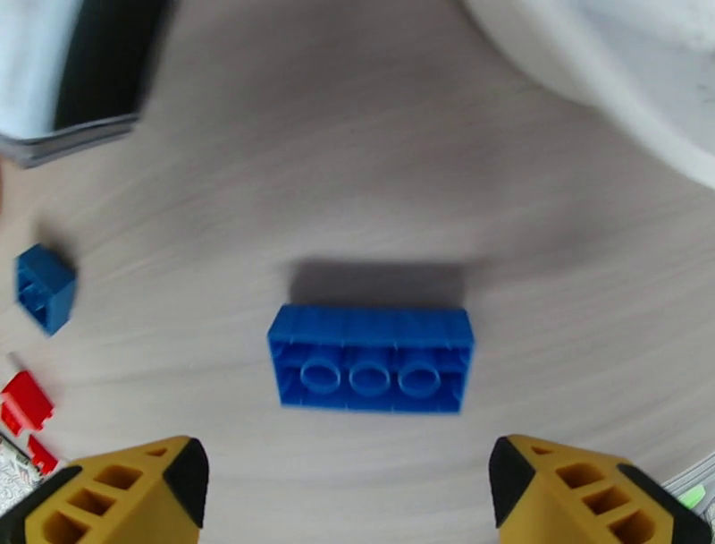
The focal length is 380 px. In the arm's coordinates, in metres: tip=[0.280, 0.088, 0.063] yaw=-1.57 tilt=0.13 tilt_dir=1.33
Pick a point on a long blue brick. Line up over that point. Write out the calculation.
Long blue brick: at (372, 372)
Spot straight below the gripper: (373, 392)
Error right in the picture ≈ -0.001 m
Error up in the picture ≈ 0.004 m
Picture right, in the arm's axes = (cos(yaw), sin(yaw)) = (cos(-1.57), sin(-1.57)) = (0.001, -1.000)
Picture up, in the arm's axes = (-sin(yaw), cos(yaw)) = (1.000, 0.001)
Move = error right * picture right + error up * picture up = -0.001 * (0.001, -1.000) + 0.004 * (1.000, 0.001) = (0.004, 0.001) m
Goal = tip + move = (0.280, 0.088) + (0.004, 0.001) = (0.284, 0.089) m
Length of the move = sqrt(0.004^2 + 0.001^2) = 0.004 m
Lined up to begin with (within 0.02 m)? 0.004 < 0.02, so yes
